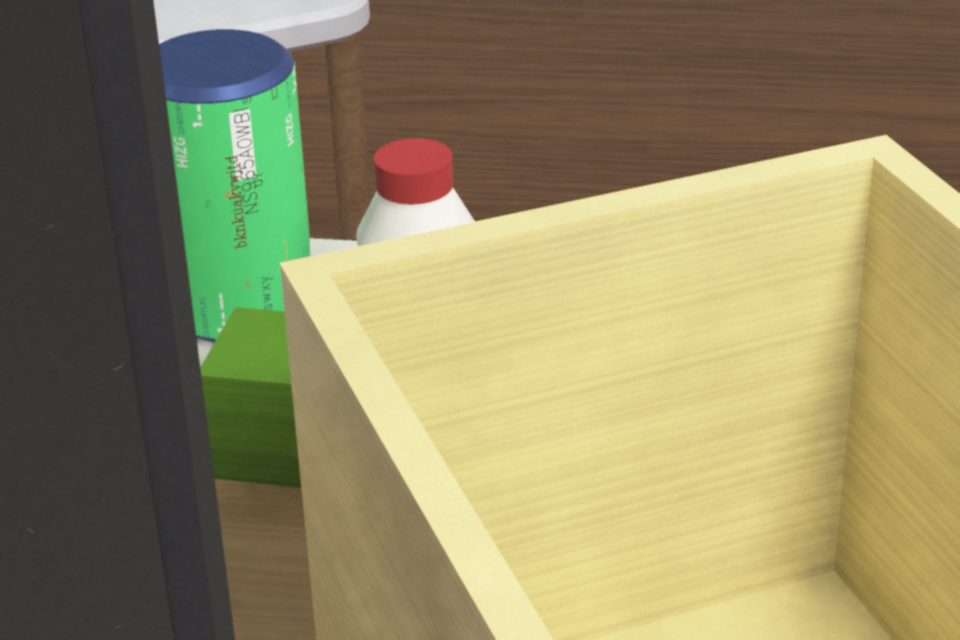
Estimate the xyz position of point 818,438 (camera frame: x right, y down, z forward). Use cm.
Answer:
(11.5, 4.0, 64.9)

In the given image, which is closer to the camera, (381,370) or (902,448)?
(381,370)

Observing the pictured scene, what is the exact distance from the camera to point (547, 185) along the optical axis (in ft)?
7.306

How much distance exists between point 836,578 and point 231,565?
0.219 metres

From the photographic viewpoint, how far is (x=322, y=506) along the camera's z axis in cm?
56.9

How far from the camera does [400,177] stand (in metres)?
0.725

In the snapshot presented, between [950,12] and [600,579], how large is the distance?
2.117 m

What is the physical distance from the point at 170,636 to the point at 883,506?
1.074 feet

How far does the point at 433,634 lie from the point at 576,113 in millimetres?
1947

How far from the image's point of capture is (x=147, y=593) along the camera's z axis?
1.223 feet

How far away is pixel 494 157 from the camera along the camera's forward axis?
7.511 ft

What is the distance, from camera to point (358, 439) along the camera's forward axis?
1.648ft

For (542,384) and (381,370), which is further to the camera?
(542,384)

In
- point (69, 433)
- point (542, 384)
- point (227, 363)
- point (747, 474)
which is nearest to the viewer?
point (69, 433)

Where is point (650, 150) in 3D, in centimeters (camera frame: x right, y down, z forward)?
(20.4, -20.3, 229.4)

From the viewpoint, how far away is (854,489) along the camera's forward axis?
2.156 feet

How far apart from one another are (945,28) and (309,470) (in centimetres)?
214.7

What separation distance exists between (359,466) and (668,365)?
0.139 meters

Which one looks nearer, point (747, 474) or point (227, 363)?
point (747, 474)

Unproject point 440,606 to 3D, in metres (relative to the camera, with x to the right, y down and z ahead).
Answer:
(-0.009, 0.068, 0.456)

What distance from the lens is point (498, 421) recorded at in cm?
59.5

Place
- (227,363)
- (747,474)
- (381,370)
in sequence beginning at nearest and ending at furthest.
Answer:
(381,370) → (747,474) → (227,363)

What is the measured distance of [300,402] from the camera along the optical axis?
0.567 metres
